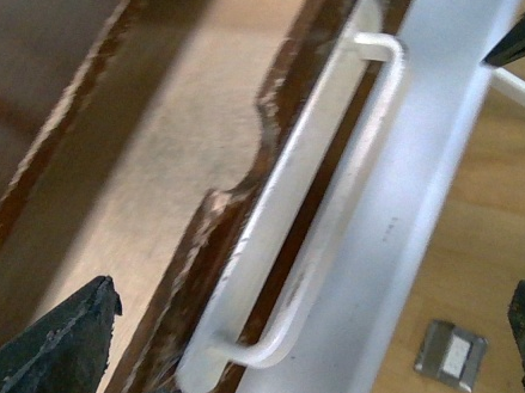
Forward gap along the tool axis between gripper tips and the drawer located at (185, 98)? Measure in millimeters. About 237 mm, forward only.
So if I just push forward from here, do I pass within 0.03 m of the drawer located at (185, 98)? no
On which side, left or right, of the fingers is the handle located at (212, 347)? The answer is left.
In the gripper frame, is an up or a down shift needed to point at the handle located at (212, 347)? Move the gripper down.
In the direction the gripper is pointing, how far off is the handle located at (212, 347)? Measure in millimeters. 57 mm or so.
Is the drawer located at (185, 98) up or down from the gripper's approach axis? You'd move down.
